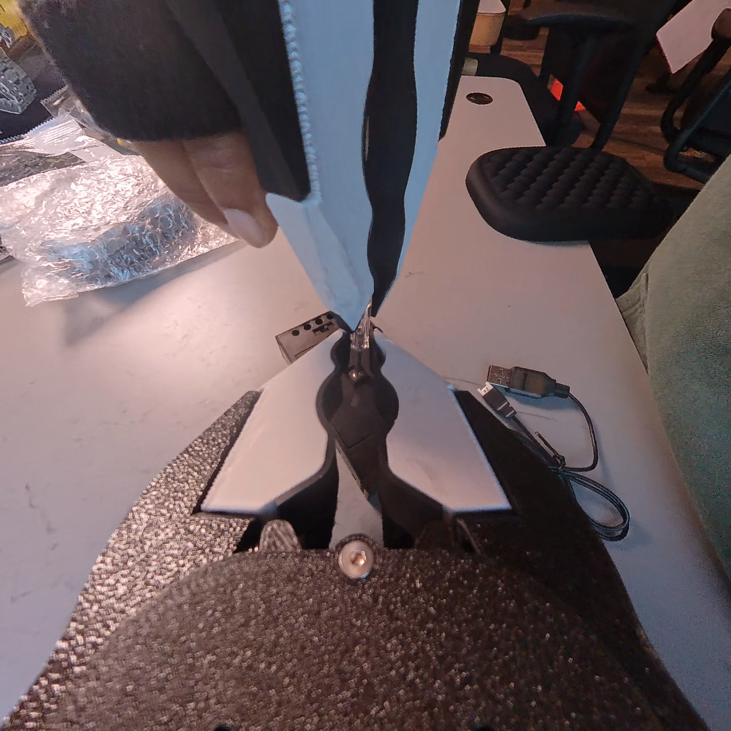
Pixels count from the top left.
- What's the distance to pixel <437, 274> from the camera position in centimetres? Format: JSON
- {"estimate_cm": 24.7}
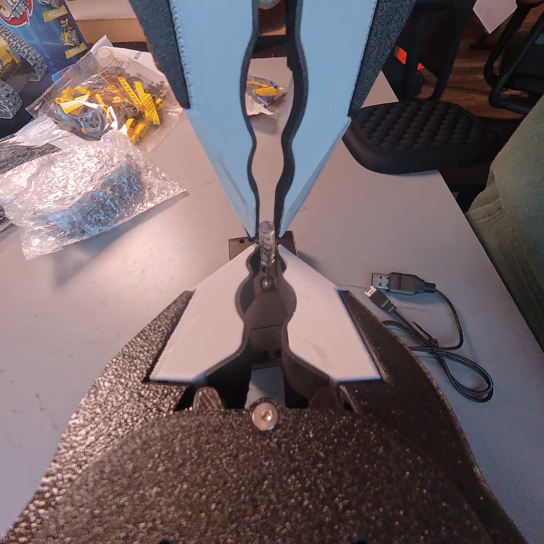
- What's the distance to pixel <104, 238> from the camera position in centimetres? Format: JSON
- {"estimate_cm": 23.3}
